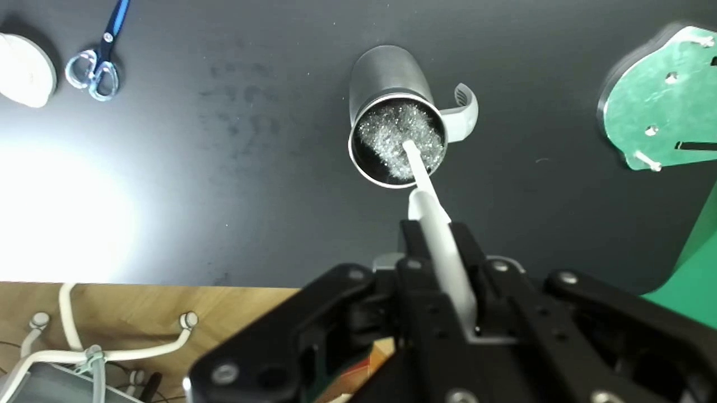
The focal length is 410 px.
Ranking the point at 507,220 and the point at 227,90 by distance from the camera, which comes out farther?
=> point at 507,220
Is distance camera to the point at 338,192 smaller than 40cm? True or false?
=> False
Tell me how far into the scene the point at 380,221 sits, measured from the camera. Use cm. Leave out the unit.
=> 66.3
What's the distance from my viewpoint to the point at 479,123? Use cm. Leave out the unit.
=> 58.2
Tell me the distance from the camera to the point at 3,17. Use cm. Leave out the unit.
=> 52.4
In this photo, does the point at 555,69 lie less than 90cm from the point the shot was taken from? True or false?
=> True
